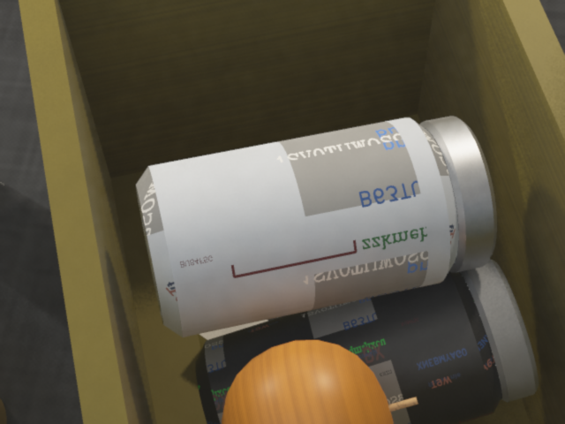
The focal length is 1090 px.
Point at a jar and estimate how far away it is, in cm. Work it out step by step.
Pixel: (315, 222)
Edge pixels: (148, 255), (492, 186)
Size in pixels = sqrt((492 - 148)**2 + (255 - 186)**2) = 351 px
True size ~ 12.8 cm
Distance = focal length * true size / size in pixels = 1090 * 12.8 / 351 = 39.7 cm
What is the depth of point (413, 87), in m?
0.58
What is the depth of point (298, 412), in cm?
35.9
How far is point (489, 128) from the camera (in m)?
0.48
